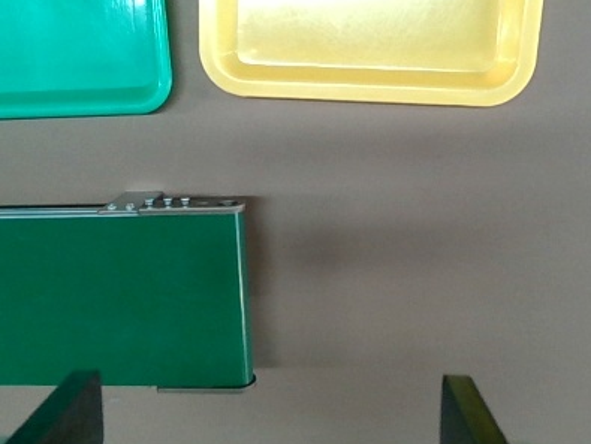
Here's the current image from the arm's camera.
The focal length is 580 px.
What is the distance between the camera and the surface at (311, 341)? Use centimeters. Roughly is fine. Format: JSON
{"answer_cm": 55}
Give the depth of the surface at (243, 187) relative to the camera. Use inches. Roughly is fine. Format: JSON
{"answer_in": 20}
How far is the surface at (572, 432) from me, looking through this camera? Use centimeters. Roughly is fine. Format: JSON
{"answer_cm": 56}
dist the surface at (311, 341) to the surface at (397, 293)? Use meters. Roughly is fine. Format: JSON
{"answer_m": 0.09}
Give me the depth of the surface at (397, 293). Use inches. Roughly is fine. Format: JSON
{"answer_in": 21}
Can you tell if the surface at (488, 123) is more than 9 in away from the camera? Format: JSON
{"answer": true}
